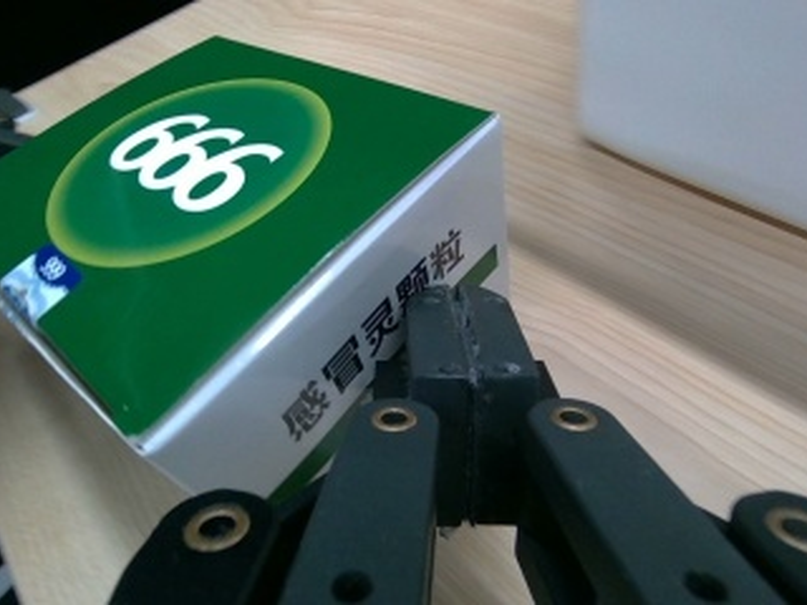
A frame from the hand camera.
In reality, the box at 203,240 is 8.6 centimeters wide.
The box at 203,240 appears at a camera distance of 9.9 centimeters.
